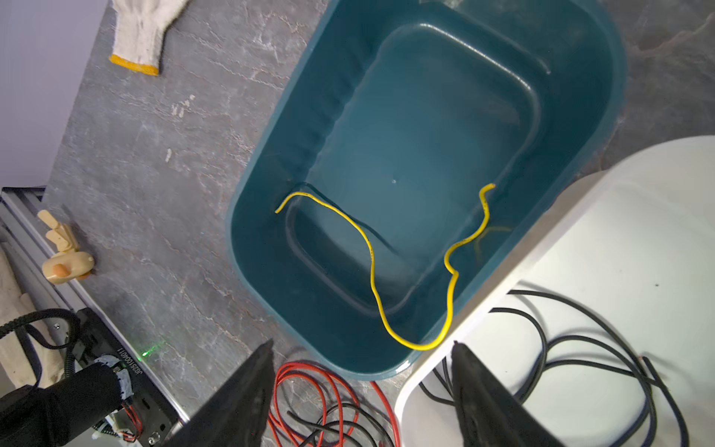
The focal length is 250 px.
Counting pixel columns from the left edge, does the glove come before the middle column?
Yes.
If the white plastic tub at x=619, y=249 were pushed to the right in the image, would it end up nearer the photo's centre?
No.
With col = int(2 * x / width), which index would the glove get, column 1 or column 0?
Column 0.
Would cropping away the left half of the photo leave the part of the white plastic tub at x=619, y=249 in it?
Yes.
